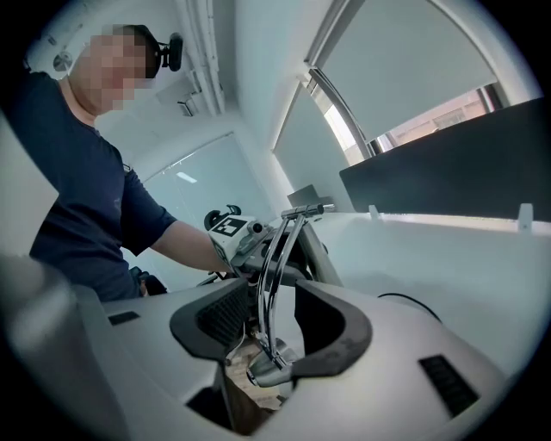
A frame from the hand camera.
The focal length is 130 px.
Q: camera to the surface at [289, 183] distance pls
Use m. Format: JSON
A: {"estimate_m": 2.026}
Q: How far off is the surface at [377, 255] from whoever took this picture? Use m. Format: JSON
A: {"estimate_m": 0.315}
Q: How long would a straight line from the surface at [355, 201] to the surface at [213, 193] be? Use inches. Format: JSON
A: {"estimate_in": 74.4}
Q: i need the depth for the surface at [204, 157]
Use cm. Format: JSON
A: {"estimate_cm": 182.5}
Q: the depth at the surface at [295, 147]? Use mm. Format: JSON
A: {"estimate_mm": 1261}
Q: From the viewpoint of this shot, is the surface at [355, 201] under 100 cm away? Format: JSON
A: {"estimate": true}
